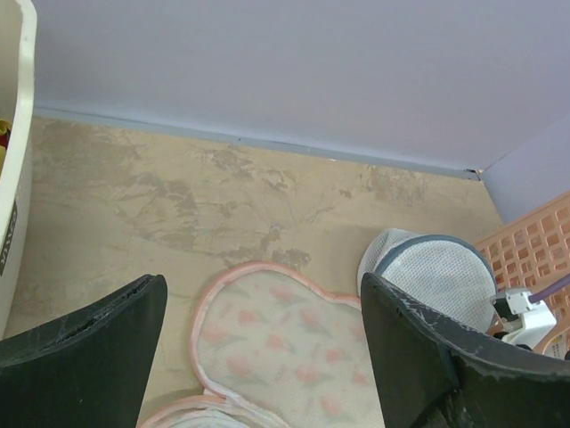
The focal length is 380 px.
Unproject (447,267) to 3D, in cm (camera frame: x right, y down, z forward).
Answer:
(20.2, 6.7, 47.7)

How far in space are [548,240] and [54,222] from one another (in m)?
0.59

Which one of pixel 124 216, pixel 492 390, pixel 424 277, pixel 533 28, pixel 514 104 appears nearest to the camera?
pixel 492 390

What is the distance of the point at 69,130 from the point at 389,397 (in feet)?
1.61

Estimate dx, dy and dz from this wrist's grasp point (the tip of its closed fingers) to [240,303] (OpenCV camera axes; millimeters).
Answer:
(-44, 81, 309)

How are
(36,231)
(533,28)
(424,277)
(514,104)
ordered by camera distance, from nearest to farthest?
(36,231) < (424,277) < (533,28) < (514,104)

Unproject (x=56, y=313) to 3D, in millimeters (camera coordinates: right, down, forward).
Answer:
(-222, 97, 366)

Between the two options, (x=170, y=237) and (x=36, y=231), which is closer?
(x=36, y=231)

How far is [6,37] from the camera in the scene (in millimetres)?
314

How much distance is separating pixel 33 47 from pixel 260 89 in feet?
0.99

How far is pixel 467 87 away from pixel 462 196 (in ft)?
0.82

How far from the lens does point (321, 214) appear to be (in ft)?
1.93

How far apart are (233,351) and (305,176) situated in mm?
299

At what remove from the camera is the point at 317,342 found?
1.560 ft

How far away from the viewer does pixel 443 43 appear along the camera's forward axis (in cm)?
52.5

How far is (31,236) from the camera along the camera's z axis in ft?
1.28

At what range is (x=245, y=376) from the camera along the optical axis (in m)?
0.41

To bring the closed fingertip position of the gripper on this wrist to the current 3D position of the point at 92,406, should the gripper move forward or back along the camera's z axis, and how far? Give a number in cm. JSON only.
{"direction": "back", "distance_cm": 5.9}

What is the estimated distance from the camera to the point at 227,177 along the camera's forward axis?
0.54 m

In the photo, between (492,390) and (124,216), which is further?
(124,216)

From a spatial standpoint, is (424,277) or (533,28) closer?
(424,277)

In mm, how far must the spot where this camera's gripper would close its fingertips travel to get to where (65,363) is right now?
80

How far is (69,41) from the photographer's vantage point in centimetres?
41.5

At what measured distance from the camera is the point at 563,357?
1.818 feet

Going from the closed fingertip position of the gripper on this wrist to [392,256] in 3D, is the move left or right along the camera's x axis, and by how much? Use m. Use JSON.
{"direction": "right", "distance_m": 0.138}

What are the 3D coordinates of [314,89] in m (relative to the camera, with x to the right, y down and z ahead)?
(0.043, -0.178, 0.553)

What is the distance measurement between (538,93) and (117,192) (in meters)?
0.70
